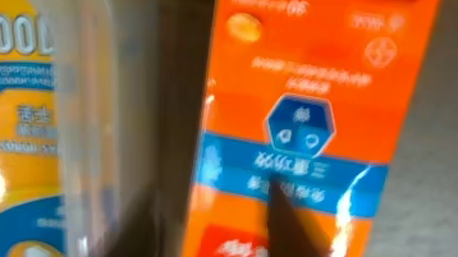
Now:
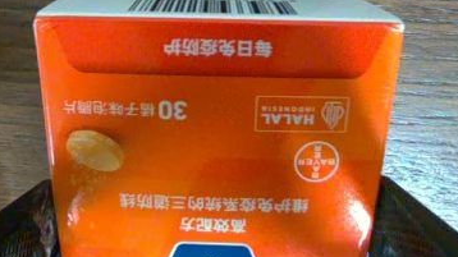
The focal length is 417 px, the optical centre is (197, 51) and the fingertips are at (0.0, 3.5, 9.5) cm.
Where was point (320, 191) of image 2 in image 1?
[380, 70]
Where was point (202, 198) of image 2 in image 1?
[305, 66]
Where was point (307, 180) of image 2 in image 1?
[373, 62]
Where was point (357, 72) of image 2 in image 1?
out of view
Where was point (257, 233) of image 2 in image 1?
[336, 94]
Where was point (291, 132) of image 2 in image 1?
[368, 29]
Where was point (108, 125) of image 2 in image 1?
[256, 12]
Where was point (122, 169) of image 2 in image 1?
[259, 41]
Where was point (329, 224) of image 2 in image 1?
[383, 94]
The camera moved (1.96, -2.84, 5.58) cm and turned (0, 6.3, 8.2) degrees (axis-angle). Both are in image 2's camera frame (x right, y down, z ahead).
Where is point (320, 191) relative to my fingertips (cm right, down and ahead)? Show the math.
Match in image 1: (380, 70)
Lens distortion: small
Corrected for the turn = (380, 70) rotated by (0, -6.3, -8.2) degrees = (329, 47)
Shift in y = 47 - 191 = -144 px
Pixels from centre = 47 - 51 = -4 px
Depth = (focal length * move down - pixels from centre * move ahead) / shift = (417 * (-2.84) - (-4) * 5.58) / (-144) = (-1184.28 - (-22.32)) / (-144) = -1161.96 / (-144) = 8.1 cm
Right of the camera = (x - centre x) * depth / focal length = (320 - 197) * 8.1 / 417 = 2.4 cm
Down from the camera = (y - centre y) * depth / focal length = (191 - 51) * 8.1 / 417 = 2.7 cm
From the fingertips = (right, down, depth) - fingertips = (2.4, 2.7, 8.1) - (0.0, 3.5, 9.5) = (2.4, -0.8, -1.4) cm
Between the fingers? maybe
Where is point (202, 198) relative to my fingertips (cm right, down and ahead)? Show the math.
Match in image 1: (305, 66)
Lens distortion: small
Corrected for the turn = (305, 66) rotated by (0, -6.3, -8.2) degrees = (258, 54)
Shift in y = 54 - 198 = -144 px
Pixels from centre = 54 - 51 = 3 px
Depth = (focal length * move down - pixels from centre * move ahead) / shift = (417 * (-2.84) - 3 * 5.58) / (-144) = (-1184.28 - 16.74) / (-144) = -1201.02 / (-144) = 8.3 cm
Right of the camera = (x - centre x) * depth / focal length = (202 - 197) * 8.3 / 417 = 0.1 cm
Down from the camera = (y - centre y) * depth / focal length = (198 - 51) * 8.3 / 417 = 2.9 cm
From the fingertips = (right, down, depth) - fingertips = (0.1, 2.9, 8.3) - (0.0, 3.5, 9.5) = (0.1, -0.6, -1.2) cm
Between the fingers? yes
